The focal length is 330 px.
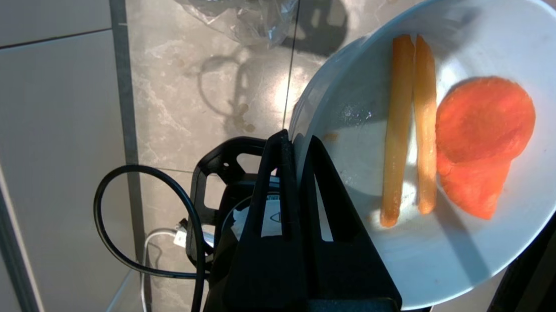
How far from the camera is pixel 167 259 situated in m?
0.987

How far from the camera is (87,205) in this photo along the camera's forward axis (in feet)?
1.999

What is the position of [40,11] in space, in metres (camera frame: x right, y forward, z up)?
(-0.316, 0.421, 0.193)

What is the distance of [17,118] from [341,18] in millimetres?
590

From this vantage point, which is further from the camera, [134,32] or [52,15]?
[134,32]

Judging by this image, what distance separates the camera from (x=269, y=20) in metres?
0.453

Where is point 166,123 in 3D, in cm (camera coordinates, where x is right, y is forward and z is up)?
(-27.9, 80.2, 8.0)

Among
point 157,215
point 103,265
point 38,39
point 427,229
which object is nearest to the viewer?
point 427,229

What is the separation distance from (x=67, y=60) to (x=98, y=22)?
0.106 m

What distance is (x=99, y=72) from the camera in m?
0.586

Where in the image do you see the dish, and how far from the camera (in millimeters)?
[470,254], 195 millimeters

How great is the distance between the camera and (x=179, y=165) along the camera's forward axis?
85.4 centimetres

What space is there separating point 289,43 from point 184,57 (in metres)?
0.235

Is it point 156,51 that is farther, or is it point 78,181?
point 156,51

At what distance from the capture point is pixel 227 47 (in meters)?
0.715

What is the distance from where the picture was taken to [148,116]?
2.606 feet

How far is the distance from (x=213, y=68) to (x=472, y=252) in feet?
2.145

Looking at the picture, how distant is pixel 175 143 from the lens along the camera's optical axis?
0.826m

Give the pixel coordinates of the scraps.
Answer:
(426, 126)
